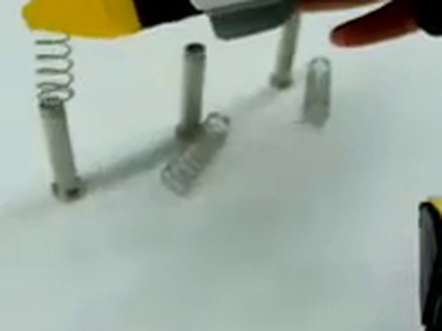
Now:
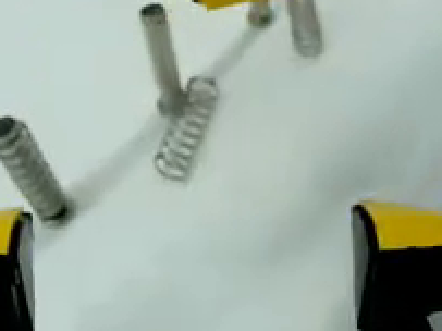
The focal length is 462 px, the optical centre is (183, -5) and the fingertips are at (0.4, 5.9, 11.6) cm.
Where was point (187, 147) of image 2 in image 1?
[193, 168]
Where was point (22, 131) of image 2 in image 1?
[63, 112]
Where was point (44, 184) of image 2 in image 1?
[66, 162]
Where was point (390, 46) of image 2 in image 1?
[384, 132]
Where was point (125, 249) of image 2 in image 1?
[120, 234]
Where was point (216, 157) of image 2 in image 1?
[215, 182]
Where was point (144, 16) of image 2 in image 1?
[187, 51]
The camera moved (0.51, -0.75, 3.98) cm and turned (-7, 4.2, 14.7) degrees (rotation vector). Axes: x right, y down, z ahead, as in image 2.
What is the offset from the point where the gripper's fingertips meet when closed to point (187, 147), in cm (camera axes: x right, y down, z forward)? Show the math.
In image 1: (193, 168)
Lens distortion: too large to triangulate
Estimated depth: about 19.6 cm
Right of the camera: about 0.2 cm
Down from the camera: about 6.7 cm
Offset = (right, down, depth) - fingertips = (0.2, 6.7, 19.6) - (0.4, 5.9, 11.6) = (-0.2, 0.8, 8.0) cm
Would the fingertips close on that exact spot? no
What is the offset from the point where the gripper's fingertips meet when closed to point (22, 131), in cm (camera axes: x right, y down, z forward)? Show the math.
In image 1: (63, 112)
Lens distortion: large, but it has little effect on this depth
With the camera's turn undone = (63, 112) rotated by (7, -4.2, -14.7) degrees = (57, 86)
Parallax in y = 86 - 131 = -45 px
Pixels from centre = 86 - (-5) = 91 px
Depth = (focal length * move down - pixels from centre * move ahead) / parallax = (462 * (-0.75) - 91 * 3.98) / (-45) = (-346.5 - 362.18) / (-45) = -708.68 / (-45) = 15.7 cm
Right of the camera: about -5.9 cm
Down from the camera: about 5.0 cm
Offset = (right, down, depth) - fingertips = (-5.9, 5.0, 15.7) - (0.4, 5.9, 11.6) = (-6.3, -0.9, 4.1) cm
Would the fingertips close on that exact spot? no
